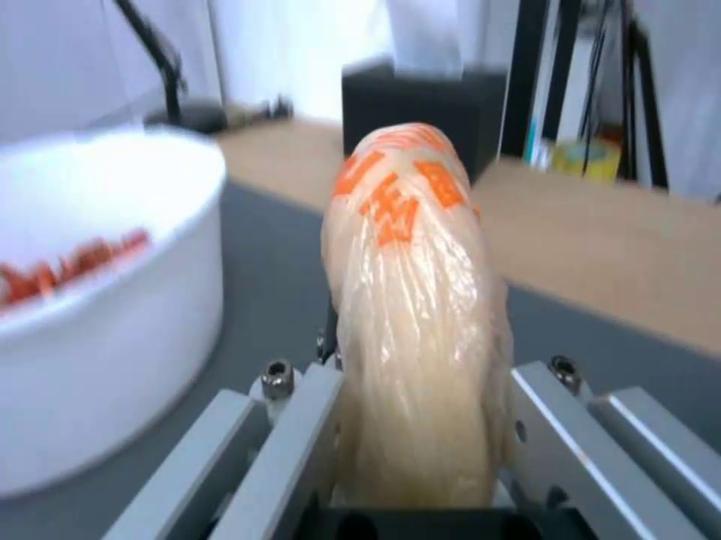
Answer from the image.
[request] Is the distance from the camera to the surface at (78, 275) smaller than the distance from the camera to the surface at (81, 436)? Return a boolean.
[reply] false
[request] How do the surface at (248, 454) and the surface at (659, 382) compare, which is closer to the camera?
[reply] surface at (248, 454)
[request] Camera-to-surface at (173, 176) range? Measure in cm. Roughly is fine. Digits only.
[reply] 31
[request] Order the surface at (31, 376) and the surface at (208, 363) by distance to the camera: which is closest?
[reply] surface at (31, 376)
[request] Not the pixel distance, the real one: how far is the surface at (31, 376) from the surface at (173, 176)? Measure in cm. Roughly is fine. Digits only.
[reply] 17
